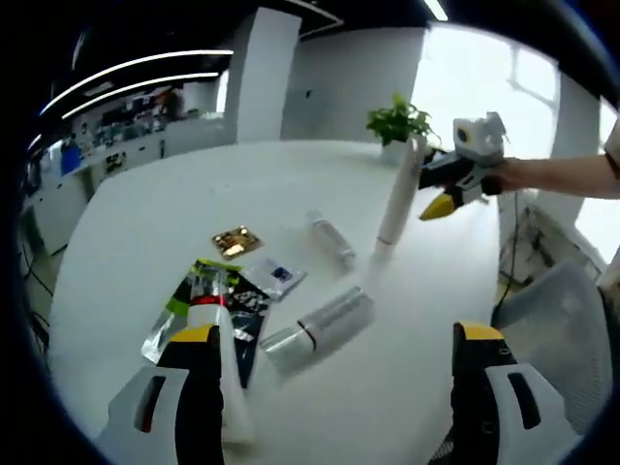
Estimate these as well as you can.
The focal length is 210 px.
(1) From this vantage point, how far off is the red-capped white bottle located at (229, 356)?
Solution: 12.5 centimeters.
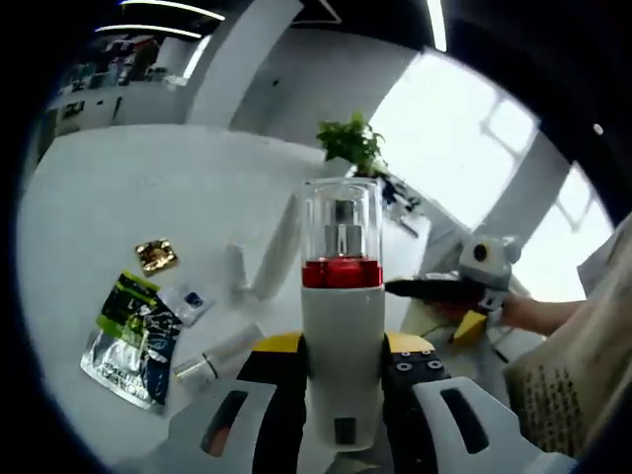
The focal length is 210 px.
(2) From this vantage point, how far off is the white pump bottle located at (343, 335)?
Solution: 8.6 centimeters.
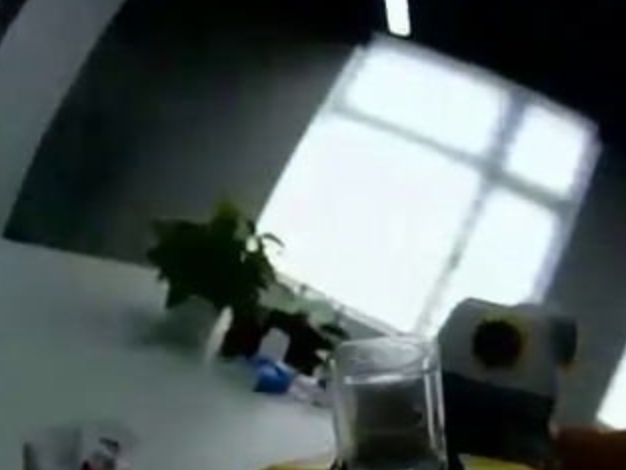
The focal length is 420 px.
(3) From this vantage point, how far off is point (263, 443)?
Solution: 68.3 centimeters.
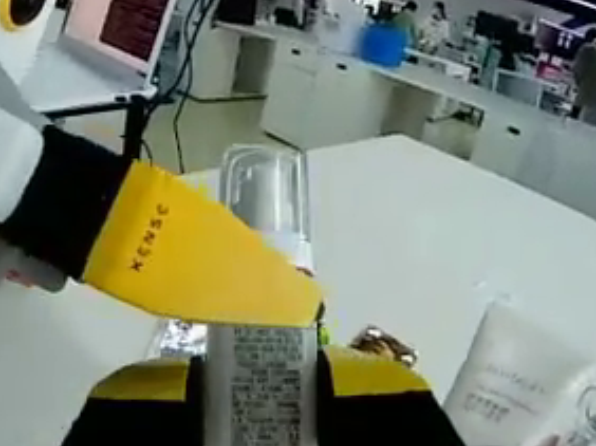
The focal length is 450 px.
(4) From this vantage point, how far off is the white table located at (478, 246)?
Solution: 67.8 centimeters.
